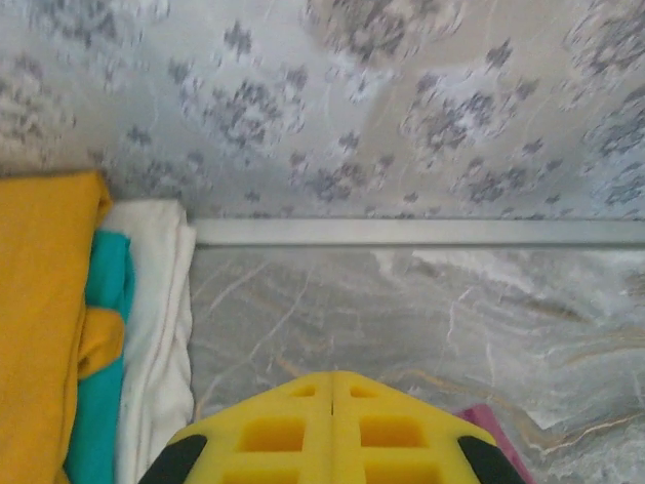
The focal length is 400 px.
estimated depth of pixel (x=571, y=377)	27.1 centimetres
camera proximity pixel (x=256, y=403) vs pixel (x=470, y=71)	pixel (x=256, y=403)
yellow shirt position in the image	(x=34, y=324)
